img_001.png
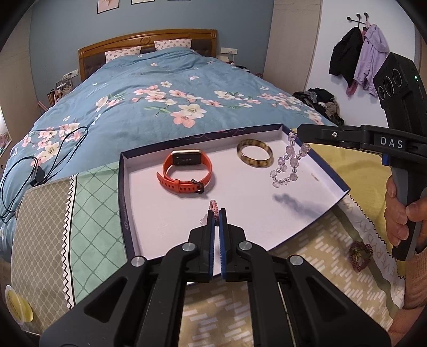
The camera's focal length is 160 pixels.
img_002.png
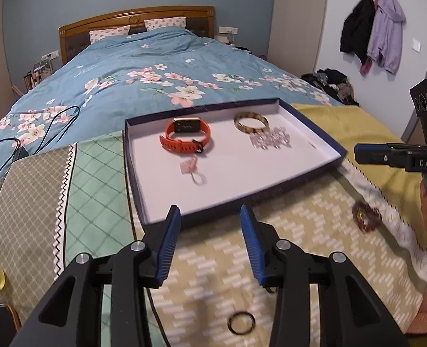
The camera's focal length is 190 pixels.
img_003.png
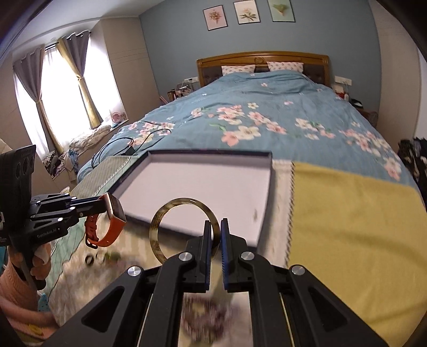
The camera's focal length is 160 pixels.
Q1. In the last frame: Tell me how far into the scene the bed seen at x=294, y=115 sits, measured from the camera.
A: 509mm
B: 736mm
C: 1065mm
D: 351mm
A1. B

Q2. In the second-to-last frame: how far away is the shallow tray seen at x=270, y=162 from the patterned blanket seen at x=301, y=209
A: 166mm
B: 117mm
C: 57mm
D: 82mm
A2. D

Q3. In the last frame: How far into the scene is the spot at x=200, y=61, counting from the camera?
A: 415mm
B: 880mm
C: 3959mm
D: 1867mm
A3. D

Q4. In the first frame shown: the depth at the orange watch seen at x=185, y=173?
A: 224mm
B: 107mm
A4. A

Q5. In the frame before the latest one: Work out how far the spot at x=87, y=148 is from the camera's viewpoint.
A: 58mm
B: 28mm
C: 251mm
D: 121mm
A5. C

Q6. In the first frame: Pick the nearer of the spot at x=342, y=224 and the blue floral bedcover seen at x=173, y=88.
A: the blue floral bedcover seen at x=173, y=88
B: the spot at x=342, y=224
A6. B

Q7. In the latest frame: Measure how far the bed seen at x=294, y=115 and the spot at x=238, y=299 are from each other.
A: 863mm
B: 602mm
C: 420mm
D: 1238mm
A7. A

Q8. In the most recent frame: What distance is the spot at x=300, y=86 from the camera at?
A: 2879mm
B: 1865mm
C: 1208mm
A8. C

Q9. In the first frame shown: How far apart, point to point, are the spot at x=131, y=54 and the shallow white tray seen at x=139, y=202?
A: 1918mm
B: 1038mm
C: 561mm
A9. A

